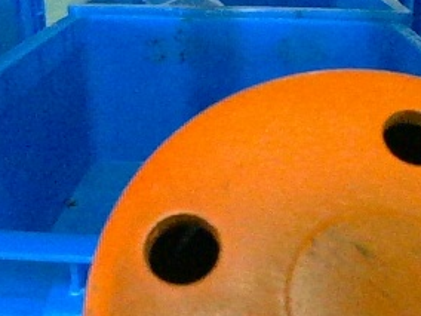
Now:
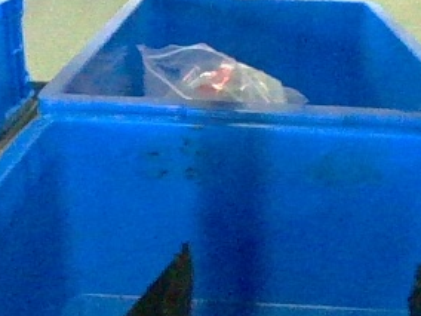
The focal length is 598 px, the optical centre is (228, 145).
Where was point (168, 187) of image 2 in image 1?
[166, 68]
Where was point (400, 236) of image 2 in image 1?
hidden
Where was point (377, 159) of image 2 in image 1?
[323, 41]
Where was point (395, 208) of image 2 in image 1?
hidden
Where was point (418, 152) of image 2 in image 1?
[354, 34]
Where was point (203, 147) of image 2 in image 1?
[192, 35]
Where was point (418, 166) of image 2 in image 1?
[355, 46]
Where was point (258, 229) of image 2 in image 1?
hidden
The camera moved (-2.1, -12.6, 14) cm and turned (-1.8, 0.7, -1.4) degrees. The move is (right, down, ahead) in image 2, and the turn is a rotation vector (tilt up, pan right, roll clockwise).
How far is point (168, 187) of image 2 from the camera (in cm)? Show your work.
Match in image 1: (166, 68)
Lens distortion: small
Corrected for the turn = (166, 68) rotated by (1.8, -0.7, 1.4) degrees = (160, 47)
Parallax in y = 47 - 187 = -140 px
Pixels from centre = 47 - 145 = -98 px
Depth = (focal length · move down - pixels from centre · move ahead) / parallax = (598 · (-12.6) - (-98) · 14) / (-140) = (-7534.8 - (-1372)) / (-140) = -6162.8 / (-140) = 44.0 cm
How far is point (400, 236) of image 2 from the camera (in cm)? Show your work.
Match in image 1: hidden, so can't triangulate
Estimated depth ≈ 45.6 cm
